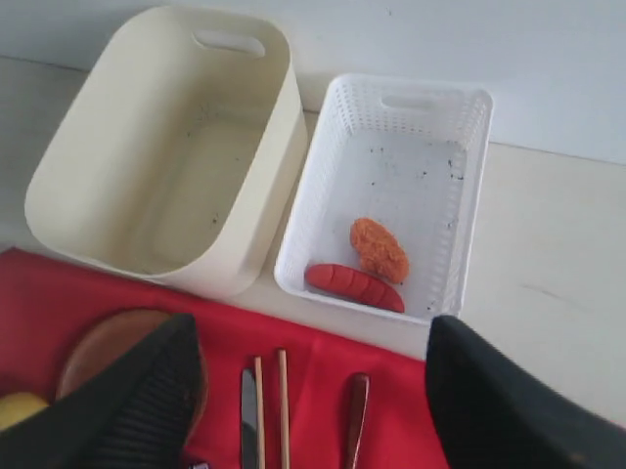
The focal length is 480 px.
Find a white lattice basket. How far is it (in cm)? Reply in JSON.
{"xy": [398, 146], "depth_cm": 50.1}
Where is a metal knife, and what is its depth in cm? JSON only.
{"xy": [248, 386], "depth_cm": 44.0}
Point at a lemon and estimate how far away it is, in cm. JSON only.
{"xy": [18, 405], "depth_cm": 43.5}
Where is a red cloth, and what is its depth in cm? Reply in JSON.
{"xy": [53, 300], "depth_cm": 50.2}
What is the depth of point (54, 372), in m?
0.476
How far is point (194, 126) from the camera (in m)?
0.561
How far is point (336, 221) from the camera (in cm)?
48.5
